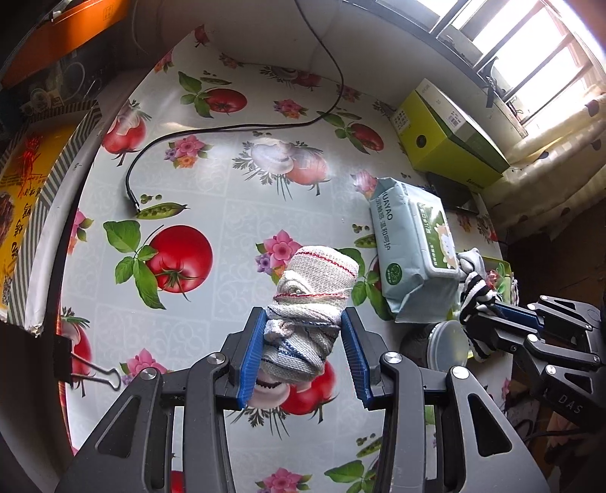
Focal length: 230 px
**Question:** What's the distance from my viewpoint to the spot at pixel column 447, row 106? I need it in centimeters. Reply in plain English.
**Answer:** From the viewpoint of this photo, the spot at pixel column 447, row 106 is 28.0 centimeters away.

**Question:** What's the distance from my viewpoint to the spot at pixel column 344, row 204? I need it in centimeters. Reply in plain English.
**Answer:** From the viewpoint of this photo, the spot at pixel column 344, row 204 is 28.7 centimeters away.

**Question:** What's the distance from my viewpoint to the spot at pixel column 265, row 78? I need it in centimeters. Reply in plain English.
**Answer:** From the viewpoint of this photo, the spot at pixel column 265, row 78 is 33.8 centimeters away.

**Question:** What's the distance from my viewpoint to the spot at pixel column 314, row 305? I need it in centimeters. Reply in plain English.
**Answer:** From the viewpoint of this photo, the spot at pixel column 314, row 305 is 11.6 centimeters away.

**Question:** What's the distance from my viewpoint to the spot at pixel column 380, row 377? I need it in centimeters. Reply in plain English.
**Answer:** From the viewpoint of this photo, the spot at pixel column 380, row 377 is 7.2 centimeters away.

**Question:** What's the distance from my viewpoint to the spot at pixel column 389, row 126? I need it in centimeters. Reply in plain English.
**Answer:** From the viewpoint of this photo, the spot at pixel column 389, row 126 is 41.0 centimeters away.

